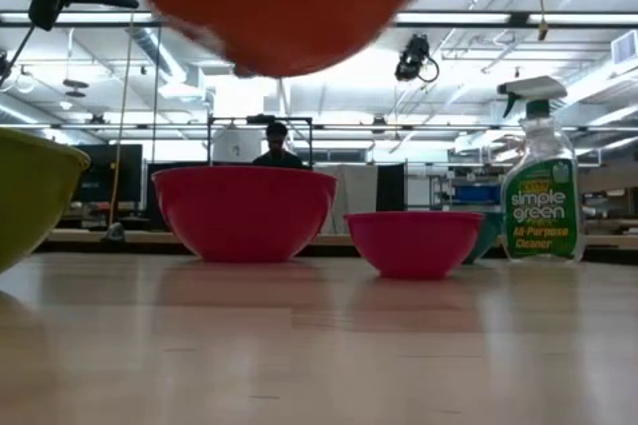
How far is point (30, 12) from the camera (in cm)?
50.7
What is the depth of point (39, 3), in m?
0.492
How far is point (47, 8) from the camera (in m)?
0.497
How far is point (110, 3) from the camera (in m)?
0.511
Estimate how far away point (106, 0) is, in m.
0.506
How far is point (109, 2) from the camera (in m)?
0.509
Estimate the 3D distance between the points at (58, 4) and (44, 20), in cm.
5.4
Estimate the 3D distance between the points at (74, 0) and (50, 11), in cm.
3.2
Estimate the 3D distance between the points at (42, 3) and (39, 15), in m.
0.017
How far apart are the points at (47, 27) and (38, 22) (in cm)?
1.0
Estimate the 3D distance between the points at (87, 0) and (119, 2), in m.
0.035
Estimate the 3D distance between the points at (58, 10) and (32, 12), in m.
0.046
